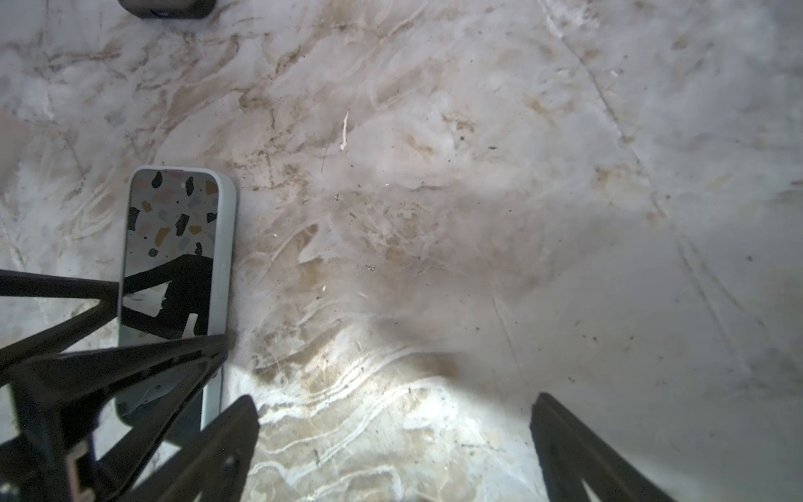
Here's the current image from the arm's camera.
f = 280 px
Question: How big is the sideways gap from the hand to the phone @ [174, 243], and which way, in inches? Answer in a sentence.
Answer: The left/right gap between the gripper fingers and the phone @ [174, 243] measures 4.9 in left.

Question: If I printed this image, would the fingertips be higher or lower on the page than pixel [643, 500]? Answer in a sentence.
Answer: In the image, the fingertips appear higher than pixel [643, 500].

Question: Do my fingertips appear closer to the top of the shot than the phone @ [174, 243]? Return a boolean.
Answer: False.

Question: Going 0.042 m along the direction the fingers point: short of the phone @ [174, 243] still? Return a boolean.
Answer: true

